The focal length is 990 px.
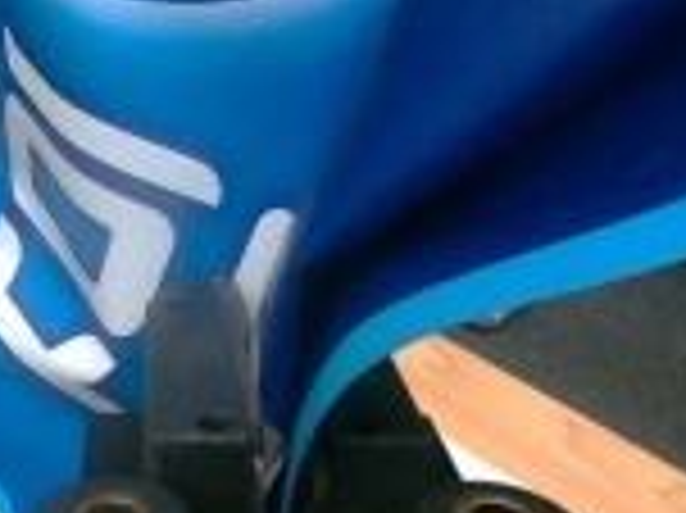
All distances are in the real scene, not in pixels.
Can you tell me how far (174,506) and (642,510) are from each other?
17.03 inches

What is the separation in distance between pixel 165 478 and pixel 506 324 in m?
1.563

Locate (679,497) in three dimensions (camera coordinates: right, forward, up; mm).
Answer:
(150, 482, -111)

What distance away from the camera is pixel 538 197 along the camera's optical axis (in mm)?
71

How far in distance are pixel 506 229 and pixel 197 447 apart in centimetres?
2.8

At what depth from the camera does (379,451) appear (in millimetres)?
81

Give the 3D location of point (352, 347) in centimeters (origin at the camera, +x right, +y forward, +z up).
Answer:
(0.0, 8.0, -0.7)

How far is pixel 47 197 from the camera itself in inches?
5.17

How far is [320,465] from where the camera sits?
0.082 m

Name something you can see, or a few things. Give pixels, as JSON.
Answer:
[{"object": "film", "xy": [370, 115]}]

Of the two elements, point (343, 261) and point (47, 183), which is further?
point (47, 183)

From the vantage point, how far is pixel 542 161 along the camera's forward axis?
0.072 meters

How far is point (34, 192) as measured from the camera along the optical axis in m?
0.133

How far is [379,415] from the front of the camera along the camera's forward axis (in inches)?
3.43

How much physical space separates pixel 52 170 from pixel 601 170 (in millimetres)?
83

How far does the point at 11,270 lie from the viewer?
0.410 ft
